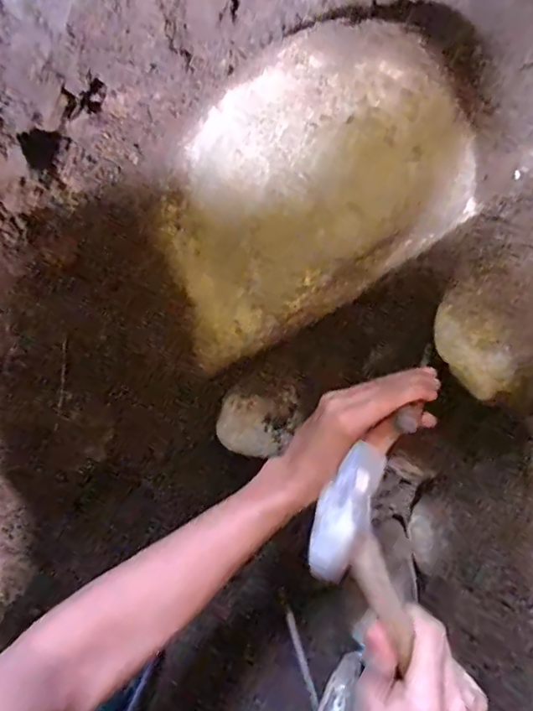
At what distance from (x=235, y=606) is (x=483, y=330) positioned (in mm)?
398

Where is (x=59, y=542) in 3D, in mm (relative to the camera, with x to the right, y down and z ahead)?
(-230, 207, 591)

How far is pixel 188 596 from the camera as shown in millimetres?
403

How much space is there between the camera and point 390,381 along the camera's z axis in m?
0.46

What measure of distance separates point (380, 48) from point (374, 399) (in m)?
0.27

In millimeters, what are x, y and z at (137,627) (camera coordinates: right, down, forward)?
(-92, 193, 380)

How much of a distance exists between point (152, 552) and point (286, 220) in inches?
11.23

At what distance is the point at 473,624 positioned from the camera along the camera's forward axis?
534 mm

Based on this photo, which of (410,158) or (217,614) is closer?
(410,158)

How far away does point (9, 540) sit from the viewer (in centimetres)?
57.3

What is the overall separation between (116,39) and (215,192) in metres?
0.14

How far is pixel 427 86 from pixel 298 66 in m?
0.10

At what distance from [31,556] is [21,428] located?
0.488ft

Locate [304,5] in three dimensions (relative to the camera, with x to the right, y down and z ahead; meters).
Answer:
(0.035, -0.322, 0.492)

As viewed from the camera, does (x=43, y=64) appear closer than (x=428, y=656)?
No

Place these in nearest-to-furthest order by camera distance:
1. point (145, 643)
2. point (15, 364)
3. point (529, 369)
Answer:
point (145, 643)
point (529, 369)
point (15, 364)

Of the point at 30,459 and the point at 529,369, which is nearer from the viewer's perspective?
the point at 529,369

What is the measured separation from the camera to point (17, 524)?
22.44 inches

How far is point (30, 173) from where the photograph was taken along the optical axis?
50.9 cm

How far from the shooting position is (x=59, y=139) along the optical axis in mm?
533

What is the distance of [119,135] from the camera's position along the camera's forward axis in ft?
1.82

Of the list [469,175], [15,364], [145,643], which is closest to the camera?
[145,643]

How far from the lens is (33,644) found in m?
0.34
